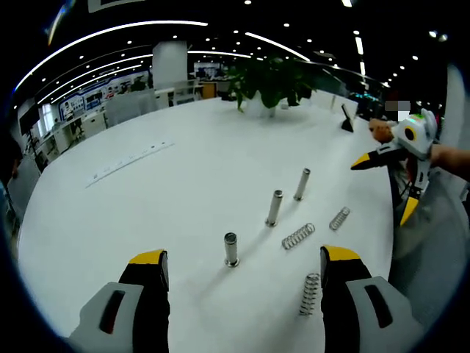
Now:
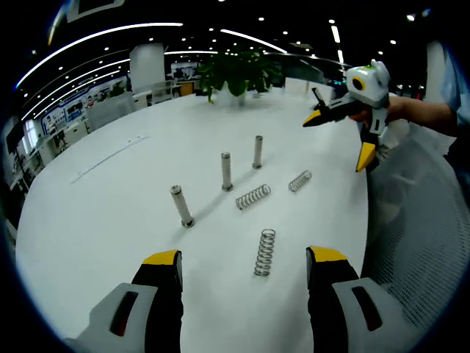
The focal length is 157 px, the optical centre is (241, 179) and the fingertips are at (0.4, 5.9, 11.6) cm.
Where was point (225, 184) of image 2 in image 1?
[270, 219]
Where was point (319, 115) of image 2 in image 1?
[367, 160]
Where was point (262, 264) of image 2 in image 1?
[306, 305]
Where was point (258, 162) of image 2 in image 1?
[300, 195]
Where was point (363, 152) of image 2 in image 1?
[407, 207]
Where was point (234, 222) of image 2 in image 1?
[279, 263]
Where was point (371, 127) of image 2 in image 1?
[416, 180]
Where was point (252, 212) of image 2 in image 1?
[296, 252]
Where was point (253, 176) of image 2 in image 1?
[295, 209]
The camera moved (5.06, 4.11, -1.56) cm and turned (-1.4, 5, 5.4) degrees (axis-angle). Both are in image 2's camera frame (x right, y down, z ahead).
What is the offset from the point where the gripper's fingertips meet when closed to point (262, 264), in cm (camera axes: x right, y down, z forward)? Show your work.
Match in image 1: (306, 305)
Lens distortion: too large to triangulate
Depth by eye ~ 14.6 cm
Right of the camera ~ 2.2 cm
Down from the camera ~ 9.0 cm
From the fingertips = (right, down, depth) - fingertips = (2.2, 9.0, 14.6) - (0.4, 5.9, 11.6) = (1.8, 3.1, 3.0) cm
Would the fingertips close on that exact spot? no
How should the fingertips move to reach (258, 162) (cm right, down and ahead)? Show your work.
Match in image 1: (300, 195)
Lens distortion: too large to triangulate
Depth by eye ~ 27.6 cm
Right of the camera = (x - centre x) * depth / focal length = (258 - 241) * 27.6 / 157 = 3.0 cm
Down from the camera = (y - centre y) * depth / focal length = (162 - 179) * 27.6 / 157 = -3.0 cm
From the fingertips = (right, down, depth) - fingertips = (3.0, -3.0, 27.6) - (0.4, 5.9, 11.6) = (2.6, -8.9, 16.0) cm
Would the fingertips close on that exact spot? no
